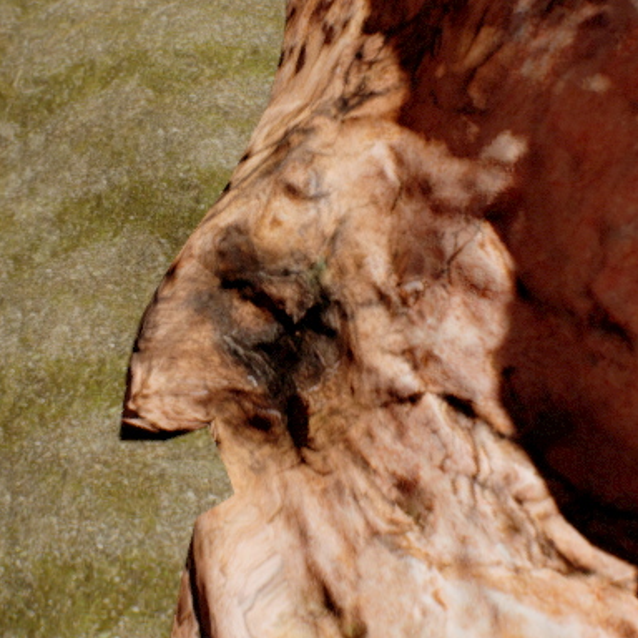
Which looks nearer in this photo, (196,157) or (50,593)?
(50,593)

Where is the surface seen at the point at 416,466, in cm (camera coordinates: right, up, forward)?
(95, -149, 593)

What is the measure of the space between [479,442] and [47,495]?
21.4ft

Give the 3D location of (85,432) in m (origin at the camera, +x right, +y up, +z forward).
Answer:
(-3.76, -1.80, 8.23)

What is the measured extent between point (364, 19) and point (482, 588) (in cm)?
675

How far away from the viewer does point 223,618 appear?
6.46m

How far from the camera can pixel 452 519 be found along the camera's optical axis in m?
5.57

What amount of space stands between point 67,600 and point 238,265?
5399 millimetres

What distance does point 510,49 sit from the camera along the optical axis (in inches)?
199

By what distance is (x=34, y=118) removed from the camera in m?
9.91

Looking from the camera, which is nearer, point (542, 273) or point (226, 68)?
point (542, 273)

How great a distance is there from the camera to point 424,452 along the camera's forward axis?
587cm

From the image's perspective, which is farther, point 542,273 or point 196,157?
point 196,157

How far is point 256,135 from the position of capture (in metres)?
9.10

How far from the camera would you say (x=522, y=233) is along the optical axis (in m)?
5.12

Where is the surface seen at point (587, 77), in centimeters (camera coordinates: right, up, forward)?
(205, 191, 436)

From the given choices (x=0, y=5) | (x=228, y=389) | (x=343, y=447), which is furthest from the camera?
(x=0, y=5)

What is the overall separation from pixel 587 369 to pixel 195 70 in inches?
331

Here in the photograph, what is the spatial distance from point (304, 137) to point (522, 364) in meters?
4.11

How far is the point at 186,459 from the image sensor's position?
8.11 meters

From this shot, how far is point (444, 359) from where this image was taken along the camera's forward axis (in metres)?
5.76

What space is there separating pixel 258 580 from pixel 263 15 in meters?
10.2

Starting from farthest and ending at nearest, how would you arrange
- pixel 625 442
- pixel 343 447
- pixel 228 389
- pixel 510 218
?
pixel 228 389 → pixel 343 447 → pixel 510 218 → pixel 625 442
